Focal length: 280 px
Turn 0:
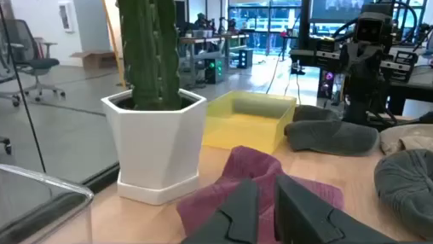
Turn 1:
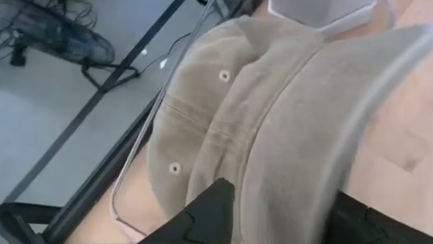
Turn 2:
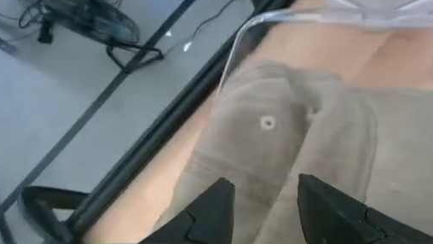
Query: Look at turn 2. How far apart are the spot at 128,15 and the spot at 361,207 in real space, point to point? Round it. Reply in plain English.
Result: In the real scene, the spot at 128,15 and the spot at 361,207 are separated by 77 in, point to point.
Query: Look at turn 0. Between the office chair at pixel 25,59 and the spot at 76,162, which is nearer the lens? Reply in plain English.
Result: Of the spot at 76,162 and the office chair at pixel 25,59, the one in front from the camera's view is the spot at 76,162.
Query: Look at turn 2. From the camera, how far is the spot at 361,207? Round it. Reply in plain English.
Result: Along the camera's viewing axis, the spot at 361,207 is 3 in out.
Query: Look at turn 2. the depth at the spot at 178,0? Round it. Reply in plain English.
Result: The distance from the camera to the spot at 178,0 is 66 in.
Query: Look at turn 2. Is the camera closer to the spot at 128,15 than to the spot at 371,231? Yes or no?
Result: No.
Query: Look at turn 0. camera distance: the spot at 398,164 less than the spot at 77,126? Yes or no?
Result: Yes.
